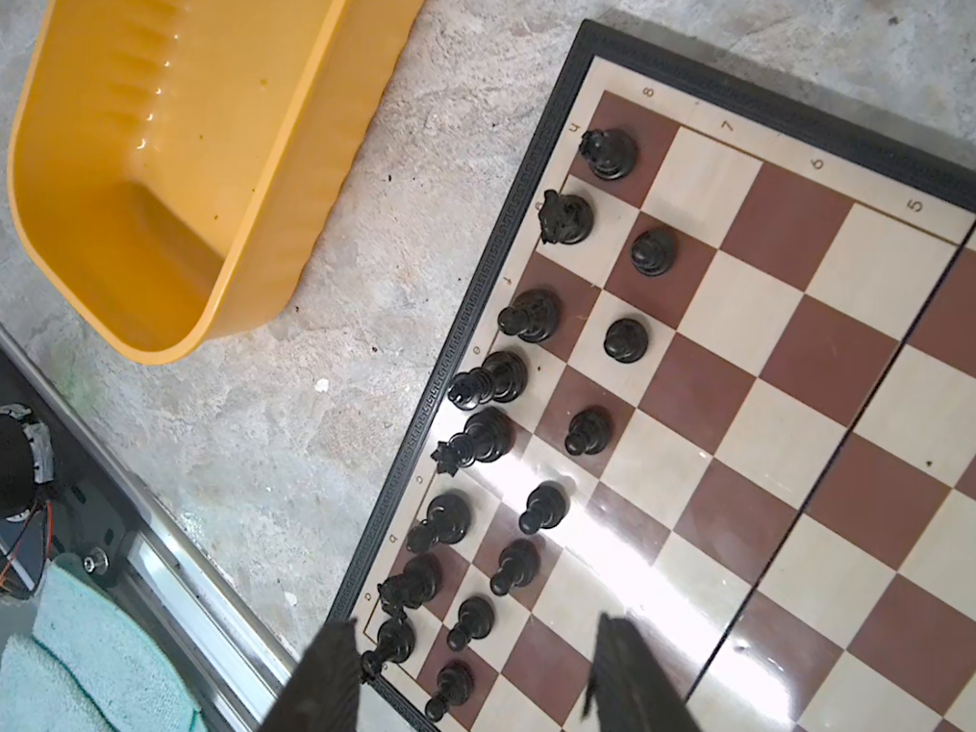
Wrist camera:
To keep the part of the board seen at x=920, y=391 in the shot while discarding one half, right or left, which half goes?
Left.
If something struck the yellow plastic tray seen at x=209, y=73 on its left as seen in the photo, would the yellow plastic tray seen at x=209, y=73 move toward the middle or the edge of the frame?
The middle.
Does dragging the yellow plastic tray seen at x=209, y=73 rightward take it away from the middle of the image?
No.
